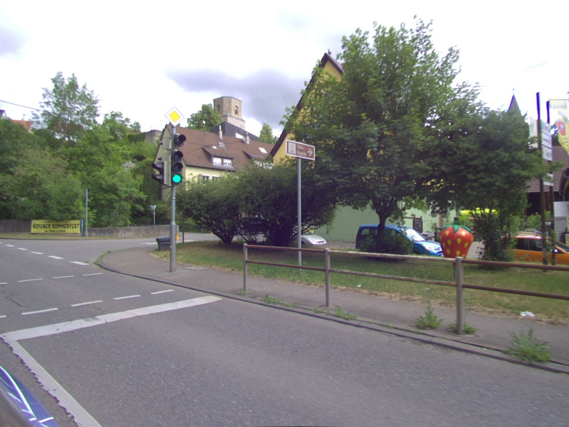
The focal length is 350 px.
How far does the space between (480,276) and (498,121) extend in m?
3.64

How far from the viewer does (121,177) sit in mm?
34462

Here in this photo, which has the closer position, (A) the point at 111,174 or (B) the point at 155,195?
(A) the point at 111,174

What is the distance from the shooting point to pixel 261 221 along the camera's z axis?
52.5 ft

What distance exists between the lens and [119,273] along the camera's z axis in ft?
34.8

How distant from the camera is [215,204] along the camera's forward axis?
55.8 ft

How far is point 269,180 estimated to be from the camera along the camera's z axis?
42.5ft

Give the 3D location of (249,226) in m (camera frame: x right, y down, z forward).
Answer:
(-1.69, 0.62, 17.27)

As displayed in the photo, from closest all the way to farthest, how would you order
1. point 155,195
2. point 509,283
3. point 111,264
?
point 509,283
point 111,264
point 155,195

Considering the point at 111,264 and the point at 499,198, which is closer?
the point at 499,198

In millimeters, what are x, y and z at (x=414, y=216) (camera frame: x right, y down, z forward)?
(4497, 100, 12103)

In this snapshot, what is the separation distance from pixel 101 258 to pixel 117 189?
19.7 meters

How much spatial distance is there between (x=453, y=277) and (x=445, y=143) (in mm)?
3590

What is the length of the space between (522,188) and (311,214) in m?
7.56

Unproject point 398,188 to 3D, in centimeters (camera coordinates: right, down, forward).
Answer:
(305, -64, 938)

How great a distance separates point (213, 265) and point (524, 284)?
7.99m

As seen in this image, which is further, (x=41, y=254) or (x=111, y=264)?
(x=41, y=254)

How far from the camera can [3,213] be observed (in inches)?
1353

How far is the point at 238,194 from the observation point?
13880mm

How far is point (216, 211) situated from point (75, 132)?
40773 millimetres

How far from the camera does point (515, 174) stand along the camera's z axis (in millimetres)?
7937

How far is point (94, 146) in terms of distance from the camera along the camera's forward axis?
125 ft

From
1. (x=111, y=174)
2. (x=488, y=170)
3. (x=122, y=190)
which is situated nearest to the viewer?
(x=488, y=170)
